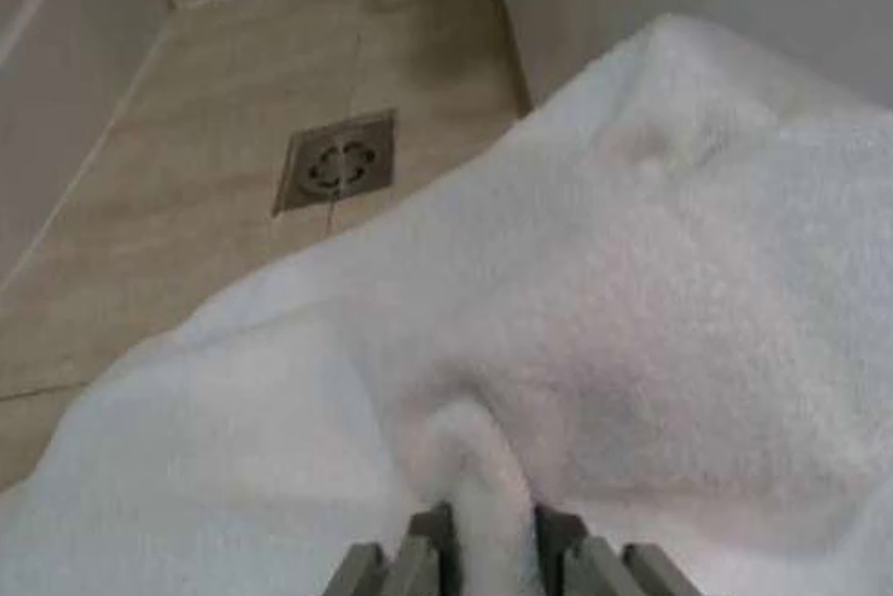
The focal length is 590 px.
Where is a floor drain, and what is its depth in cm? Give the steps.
Pixel: (336, 164)
Opposite edges: (281, 176), (394, 146)
Size in the image = √((394 − 281)² + (176 − 146)²) = 117 px
True size ≈ 9.7 cm
Depth = focal length × true size / size in the image = 590 × 9.7 / 117 = 48.9 cm
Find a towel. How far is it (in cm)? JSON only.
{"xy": [644, 350], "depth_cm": 19.6}
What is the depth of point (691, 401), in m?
0.196
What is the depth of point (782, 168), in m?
0.212
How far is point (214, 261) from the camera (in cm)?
43.9
